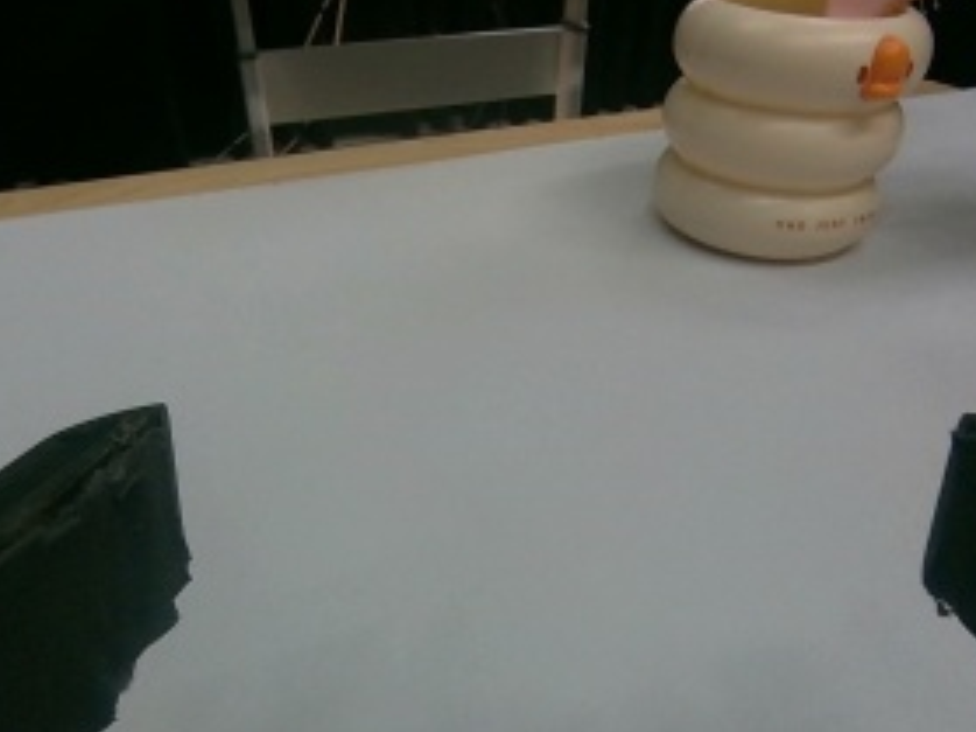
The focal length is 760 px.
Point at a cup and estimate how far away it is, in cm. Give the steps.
Location: (795, 148)
Edges: (662, 107), (899, 132)
Size in pixels = √((899 − 662)² + (132 − 107)²) = 238 px
Physical size ≈ 9.8 cm
Depth = focal length × physical size ÷ size in pixels = 760 × 9.8 ÷ 238 = 31.3 cm
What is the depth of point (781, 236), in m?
0.33
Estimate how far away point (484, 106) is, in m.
1.92
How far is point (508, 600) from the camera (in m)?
0.19
